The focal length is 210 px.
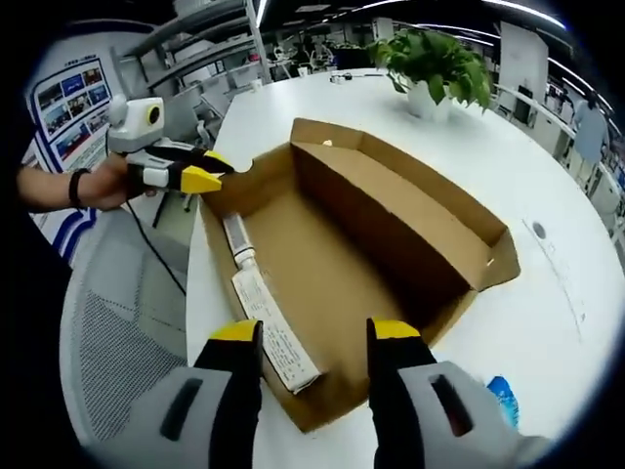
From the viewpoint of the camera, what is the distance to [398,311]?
195mm

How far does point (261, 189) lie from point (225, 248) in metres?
0.110

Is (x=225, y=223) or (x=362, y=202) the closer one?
(x=362, y=202)

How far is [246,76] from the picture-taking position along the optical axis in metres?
1.633

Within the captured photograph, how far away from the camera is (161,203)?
1881mm

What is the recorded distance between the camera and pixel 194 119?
5.010 ft

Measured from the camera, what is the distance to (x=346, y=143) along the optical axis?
341mm

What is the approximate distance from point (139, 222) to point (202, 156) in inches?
5.83

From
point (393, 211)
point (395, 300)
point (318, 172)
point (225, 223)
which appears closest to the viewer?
point (393, 211)

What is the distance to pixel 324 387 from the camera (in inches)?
6.15

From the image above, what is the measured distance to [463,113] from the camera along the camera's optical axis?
0.513m

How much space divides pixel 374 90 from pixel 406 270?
0.865 metres

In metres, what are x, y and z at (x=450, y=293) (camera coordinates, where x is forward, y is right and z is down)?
(0.136, 0.112, 0.051)

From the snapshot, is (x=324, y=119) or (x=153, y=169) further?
(x=324, y=119)

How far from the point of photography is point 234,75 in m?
1.588

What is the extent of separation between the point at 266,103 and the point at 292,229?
0.806 meters

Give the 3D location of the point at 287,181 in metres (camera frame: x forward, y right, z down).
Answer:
(0.319, -0.041, -0.079)

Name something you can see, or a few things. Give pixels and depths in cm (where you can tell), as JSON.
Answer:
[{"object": "potted green plant", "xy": [435, 59]}, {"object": "clear-wrapped tube", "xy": [237, 239]}, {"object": "white printed label", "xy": [273, 337], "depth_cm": 14.4}, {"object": "open brown cardboard shoe box", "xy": [391, 234], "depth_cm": 18.7}, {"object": "grey mesh chair", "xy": [107, 332]}]
